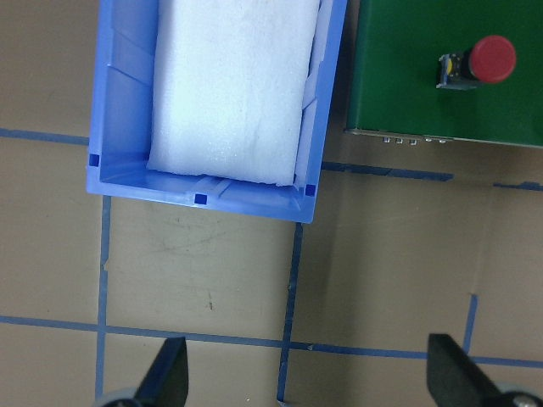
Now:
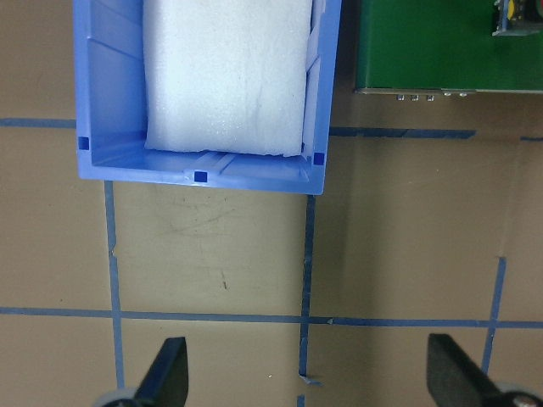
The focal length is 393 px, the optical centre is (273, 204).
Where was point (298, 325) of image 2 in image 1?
[278, 349]
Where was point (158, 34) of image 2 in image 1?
[169, 65]
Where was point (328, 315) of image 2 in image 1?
[309, 341]
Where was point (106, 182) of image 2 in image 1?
[105, 198]
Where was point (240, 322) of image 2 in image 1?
[222, 343]
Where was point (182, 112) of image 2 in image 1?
[185, 138]
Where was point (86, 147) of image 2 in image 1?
[96, 164]
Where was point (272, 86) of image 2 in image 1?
[270, 120]
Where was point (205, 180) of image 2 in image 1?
[205, 202]
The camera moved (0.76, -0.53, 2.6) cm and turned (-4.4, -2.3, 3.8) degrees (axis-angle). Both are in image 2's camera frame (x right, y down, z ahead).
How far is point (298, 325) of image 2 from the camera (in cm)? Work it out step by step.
Match in image 1: (278, 349)
Lens distortion: small
With the camera's turn undone = (278, 349) rotated by (4.4, 2.3, -3.8) degrees = (302, 315)
Parallax in y = 315 - 325 = -10 px
Pixels from centre = 315 - 204 = 111 px
Depth = (focal length · move down - pixels from centre · move ahead) / parallax = (393 · (-0.53) - 111 · 2.6) / (-10) = (-208.29 - 288.6) / (-10) = -496.89 / (-10) = 49.7 cm
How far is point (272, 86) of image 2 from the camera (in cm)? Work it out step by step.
Match in image 1: (270, 120)
Lens distortion: small
With the camera's turn undone = (270, 120) rotated by (4.4, 2.3, -3.8) degrees = (279, 88)
Parallax in x = 279 - 272 = 7 px, too small to triangulate
Depth ≈ 40.4 cm
